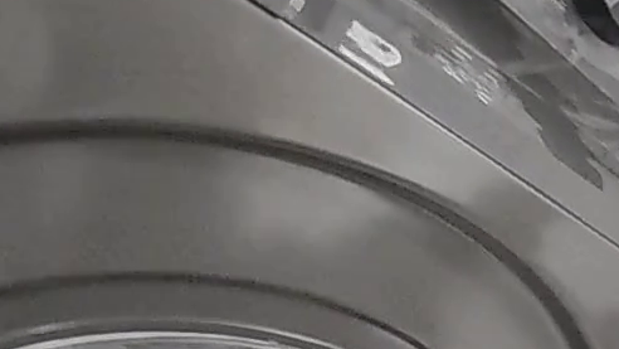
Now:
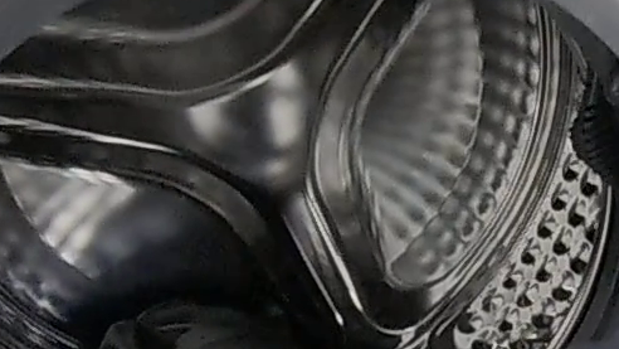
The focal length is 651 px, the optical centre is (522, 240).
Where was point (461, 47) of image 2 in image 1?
hidden
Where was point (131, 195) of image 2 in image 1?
out of view
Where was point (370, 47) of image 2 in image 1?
hidden
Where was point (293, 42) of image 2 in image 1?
hidden
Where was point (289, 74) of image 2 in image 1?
hidden
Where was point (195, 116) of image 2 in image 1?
hidden
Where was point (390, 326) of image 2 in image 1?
out of view
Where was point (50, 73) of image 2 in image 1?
out of view
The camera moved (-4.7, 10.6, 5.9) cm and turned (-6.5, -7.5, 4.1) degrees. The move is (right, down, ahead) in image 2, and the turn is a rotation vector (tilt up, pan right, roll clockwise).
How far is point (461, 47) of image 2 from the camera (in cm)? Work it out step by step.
Same point in image 1: hidden, so can't triangulate
Estimated depth ≈ 50.4 cm
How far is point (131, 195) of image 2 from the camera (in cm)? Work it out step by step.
Same point in image 1: out of view, so can't triangulate
Estimated depth ≈ 41.9 cm
